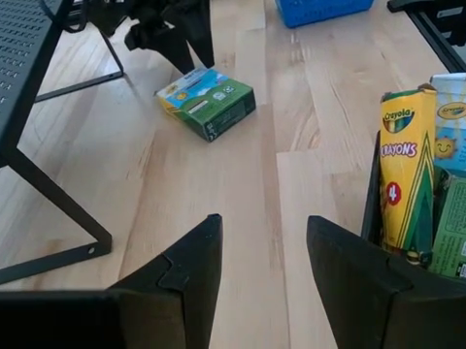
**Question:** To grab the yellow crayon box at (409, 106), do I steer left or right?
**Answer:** Right

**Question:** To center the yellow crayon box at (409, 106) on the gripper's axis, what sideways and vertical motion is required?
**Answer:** Right by 9.3 cm; up by 3.1 cm

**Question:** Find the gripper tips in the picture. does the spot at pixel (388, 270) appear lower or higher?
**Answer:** Lower

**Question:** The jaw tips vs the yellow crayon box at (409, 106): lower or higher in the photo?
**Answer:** Lower

